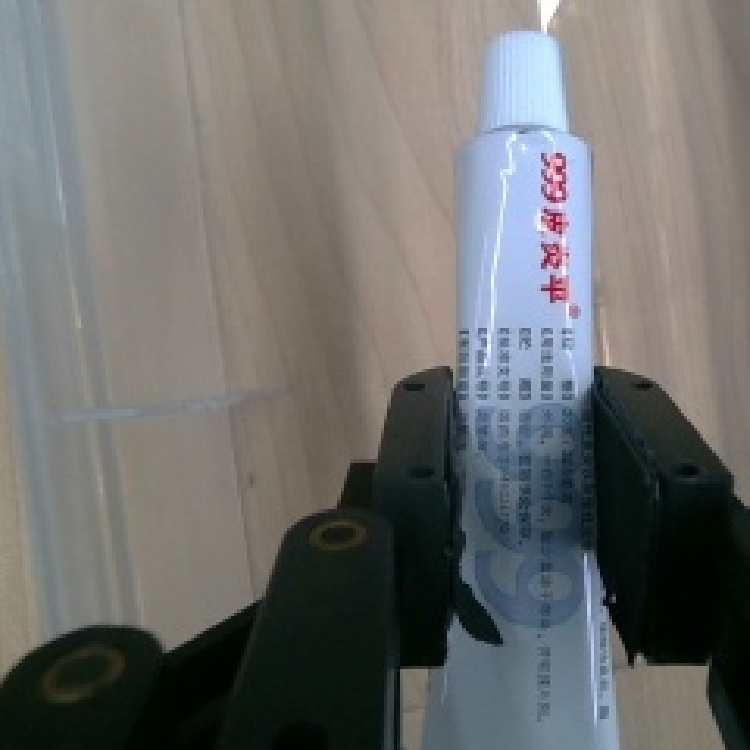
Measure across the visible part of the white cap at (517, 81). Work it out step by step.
True size ≈ 1.4 cm
Edges: (482, 81), (564, 81)
Size in the image = 564 - 482 = 82 px
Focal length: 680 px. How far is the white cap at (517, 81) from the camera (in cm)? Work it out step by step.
Depth = focal length × true size / size in the image = 680 × 1.4 / 82 = 11.6 cm
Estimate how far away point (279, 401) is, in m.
0.182
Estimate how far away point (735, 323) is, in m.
0.203
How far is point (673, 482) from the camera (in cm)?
7.3
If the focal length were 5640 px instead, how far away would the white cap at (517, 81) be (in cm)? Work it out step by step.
Depth = focal length × true size / size in the image = 5640 × 1.4 / 82 = 96.3 cm
